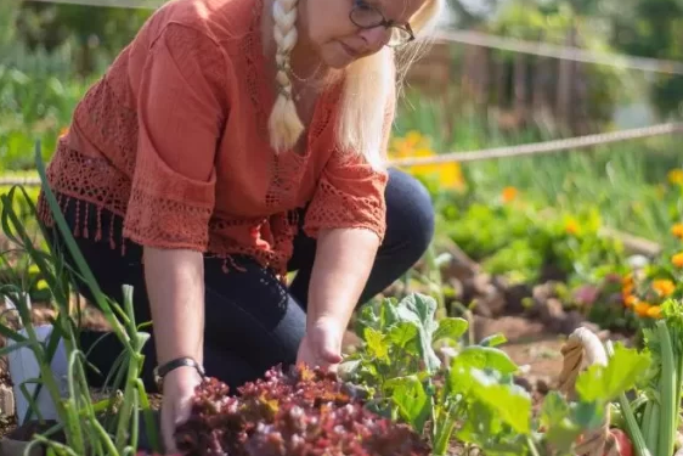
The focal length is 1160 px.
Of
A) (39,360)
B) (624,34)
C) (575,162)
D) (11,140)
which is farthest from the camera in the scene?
(624,34)

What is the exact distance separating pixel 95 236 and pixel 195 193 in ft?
1.53

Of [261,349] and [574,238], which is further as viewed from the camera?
[574,238]

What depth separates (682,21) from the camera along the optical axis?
1300 centimetres

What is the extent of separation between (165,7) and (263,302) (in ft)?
2.17

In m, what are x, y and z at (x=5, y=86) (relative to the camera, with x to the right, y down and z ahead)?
(-1.43, -0.60, 4.92)

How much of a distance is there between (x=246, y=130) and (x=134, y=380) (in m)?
0.68

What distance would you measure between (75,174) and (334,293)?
24.8 inches

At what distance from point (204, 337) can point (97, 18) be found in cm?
646

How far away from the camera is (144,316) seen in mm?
2538

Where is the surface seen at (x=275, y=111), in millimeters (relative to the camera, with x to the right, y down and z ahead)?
(-128, -225, 2238)

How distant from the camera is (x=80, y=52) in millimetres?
8403

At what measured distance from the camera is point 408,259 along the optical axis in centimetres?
286

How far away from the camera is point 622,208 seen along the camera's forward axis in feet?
17.8

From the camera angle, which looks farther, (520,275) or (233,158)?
(520,275)

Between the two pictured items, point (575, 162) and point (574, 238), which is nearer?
point (574, 238)

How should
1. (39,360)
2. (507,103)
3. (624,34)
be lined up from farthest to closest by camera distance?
(624,34) → (507,103) → (39,360)

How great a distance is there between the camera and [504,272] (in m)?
4.60

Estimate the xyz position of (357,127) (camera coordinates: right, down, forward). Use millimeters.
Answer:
(33, -204, 2359)

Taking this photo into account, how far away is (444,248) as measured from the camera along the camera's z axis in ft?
15.4

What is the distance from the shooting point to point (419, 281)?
4.01 metres

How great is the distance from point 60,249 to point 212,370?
0.54 m

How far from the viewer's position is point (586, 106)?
1092 cm
